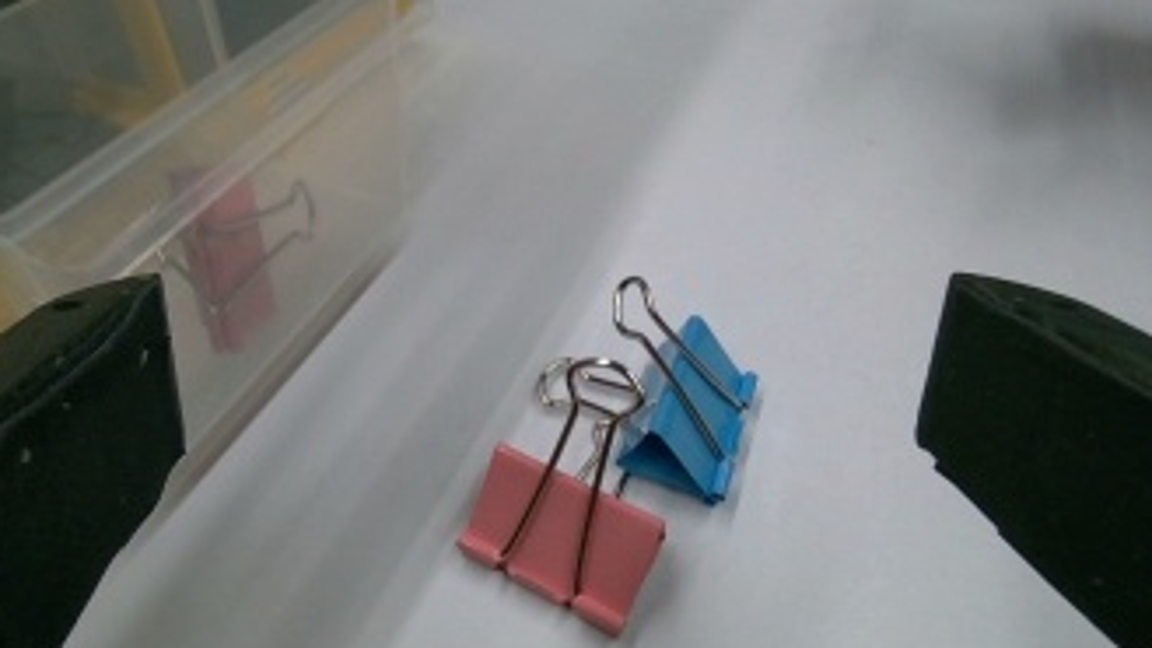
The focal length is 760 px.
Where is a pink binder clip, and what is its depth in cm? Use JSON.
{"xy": [554, 534], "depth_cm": 16.9}
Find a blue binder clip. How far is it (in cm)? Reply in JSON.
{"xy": [684, 432], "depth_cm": 18.6}
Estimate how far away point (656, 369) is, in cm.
20.2
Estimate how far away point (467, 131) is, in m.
0.31
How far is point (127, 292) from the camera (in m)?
0.08
